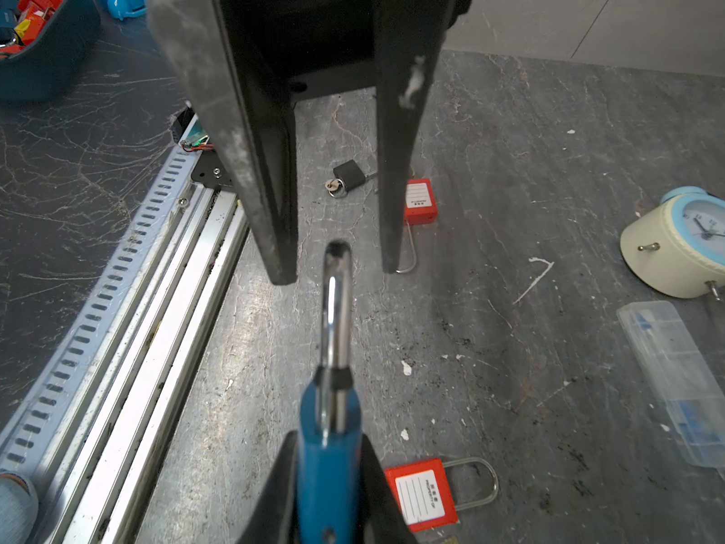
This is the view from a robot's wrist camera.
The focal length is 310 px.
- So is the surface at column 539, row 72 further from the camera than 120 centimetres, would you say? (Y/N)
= N
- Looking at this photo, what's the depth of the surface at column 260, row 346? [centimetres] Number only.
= 28.8
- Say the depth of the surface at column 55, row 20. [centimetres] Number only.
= 38.1
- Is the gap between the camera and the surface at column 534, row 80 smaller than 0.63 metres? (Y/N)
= Y
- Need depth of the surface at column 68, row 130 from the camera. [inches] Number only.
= 15.1
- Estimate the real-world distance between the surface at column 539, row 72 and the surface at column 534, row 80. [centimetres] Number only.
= 2.1
